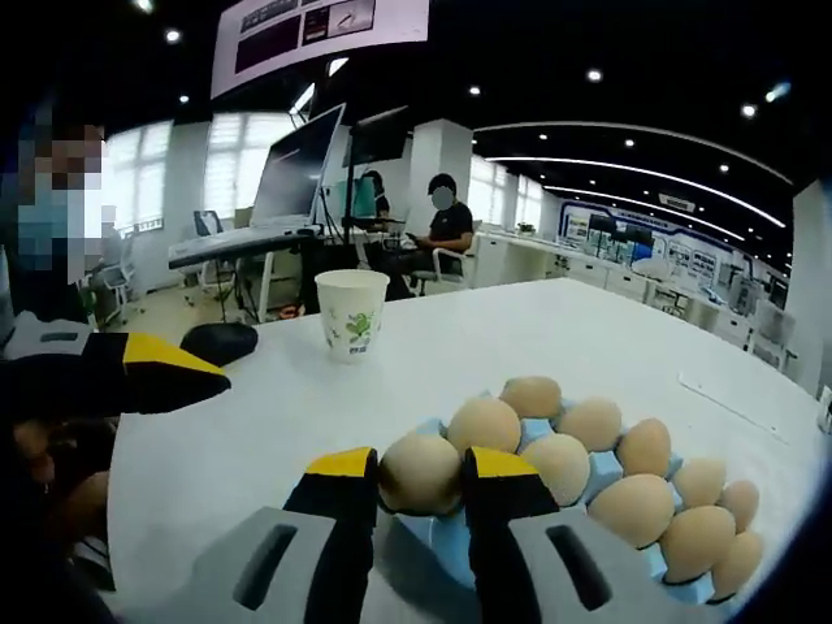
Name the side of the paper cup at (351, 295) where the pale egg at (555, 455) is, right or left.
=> Right.
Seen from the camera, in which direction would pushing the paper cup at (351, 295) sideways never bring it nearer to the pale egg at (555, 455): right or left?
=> Left.
